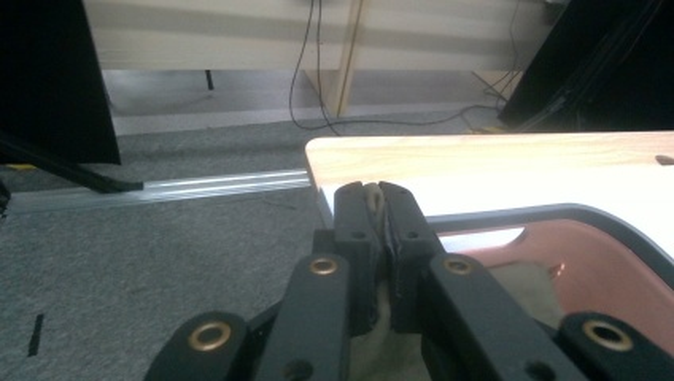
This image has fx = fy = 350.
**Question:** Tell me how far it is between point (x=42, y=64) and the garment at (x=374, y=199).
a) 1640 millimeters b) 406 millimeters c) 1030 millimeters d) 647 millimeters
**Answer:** c

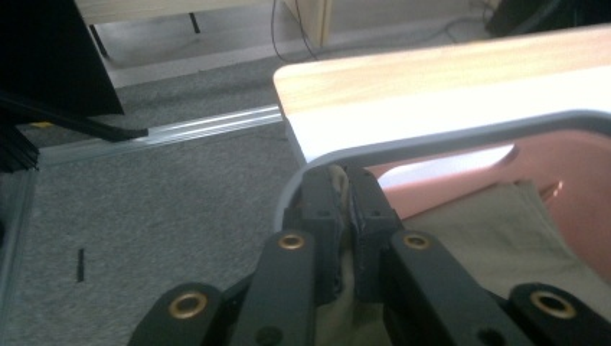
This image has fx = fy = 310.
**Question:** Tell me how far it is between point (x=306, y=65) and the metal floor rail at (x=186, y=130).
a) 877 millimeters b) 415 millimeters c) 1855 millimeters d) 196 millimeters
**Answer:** a

